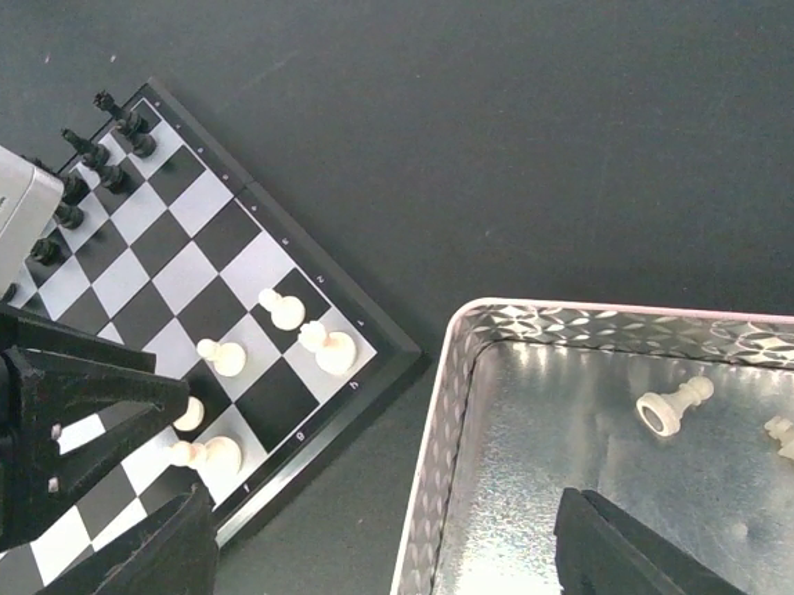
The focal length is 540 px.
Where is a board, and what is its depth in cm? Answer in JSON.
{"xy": [170, 259], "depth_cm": 29.3}
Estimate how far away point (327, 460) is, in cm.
23.2
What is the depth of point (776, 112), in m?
0.217
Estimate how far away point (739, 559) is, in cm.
17.2
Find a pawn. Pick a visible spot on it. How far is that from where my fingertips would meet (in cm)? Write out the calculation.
Where the fingertips would meet: pixel (385, 522), depth ≈ 9.6 cm
Pawn: pixel (287, 310), depth ≈ 24.5 cm
Forward = object depth − fingertip depth = 24.5 − 9.6 = 14.9 cm
Right of the fingertips ≈ -4.0 cm
Down from the fingertips ≈ -4.4 cm
Total distance = √(forward² + right² + down²) = √(14.9² + (-4.0)² + (-4.4)²) = 16.0 cm
